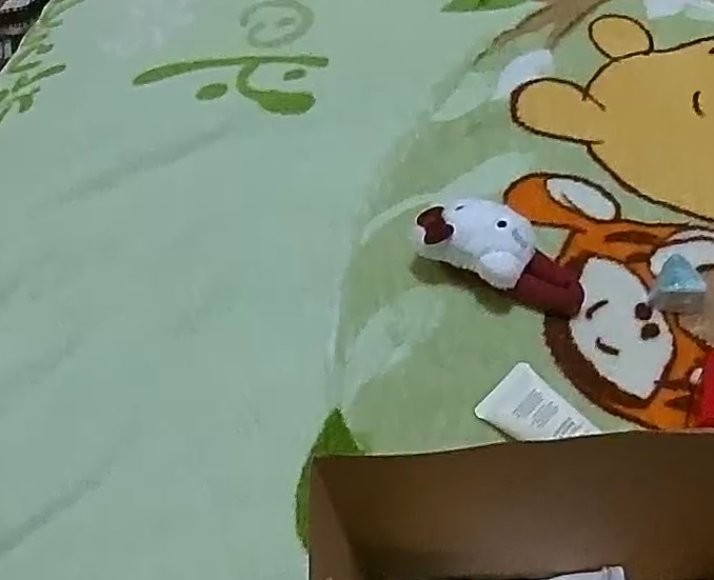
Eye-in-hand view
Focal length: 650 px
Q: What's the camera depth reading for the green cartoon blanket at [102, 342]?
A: 42.3 cm.
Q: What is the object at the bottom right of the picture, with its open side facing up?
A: A brown cardboard box
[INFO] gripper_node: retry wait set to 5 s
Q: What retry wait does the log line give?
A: The retry wait is set to 5 s.
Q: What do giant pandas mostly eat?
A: Giant pandas mostly eat bamboo.
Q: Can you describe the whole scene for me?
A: A pale green blanket with cartoon characters printed on it fills most of the view. A small white plush toy with dark red legs lies on it, with a white tube nearby. An open brown box sits in the lower right, and part of something red shows at the right edge.
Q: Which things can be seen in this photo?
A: There is a green cartoon blanket, a small plush toy, a white tube, an open cardboard box, a small pale blue object and part of something red.
